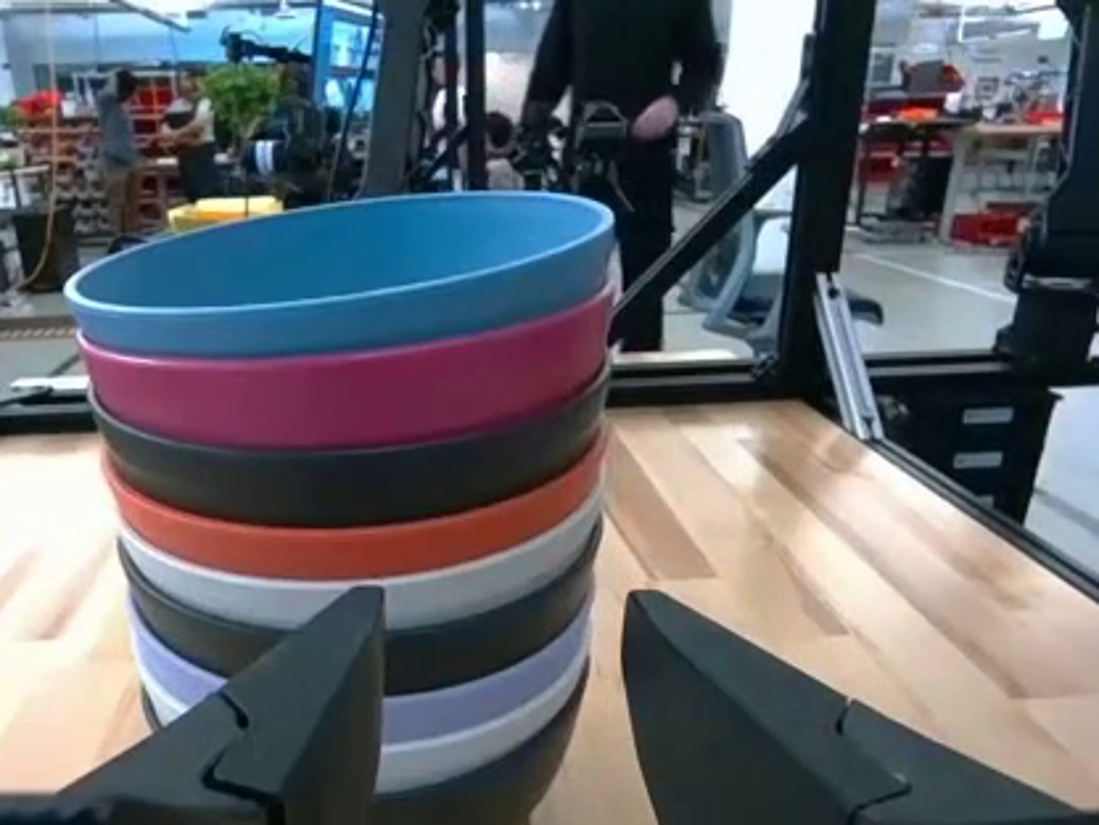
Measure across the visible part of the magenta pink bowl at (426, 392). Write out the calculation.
Actual size ≈ 12.3 cm
Edges: (101, 403), (604, 356)
Size in pixels = √((604 - 101)² + (403 - 356)²) = 505 px
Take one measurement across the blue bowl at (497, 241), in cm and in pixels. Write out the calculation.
Actual size ≈ 13.2 cm
Edges: (70, 304), (612, 250)
Size in pixels = √((612 - 70)² + (304 - 250)²) = 545 px
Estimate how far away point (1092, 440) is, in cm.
308.2
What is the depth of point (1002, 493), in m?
0.81
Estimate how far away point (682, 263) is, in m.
0.72
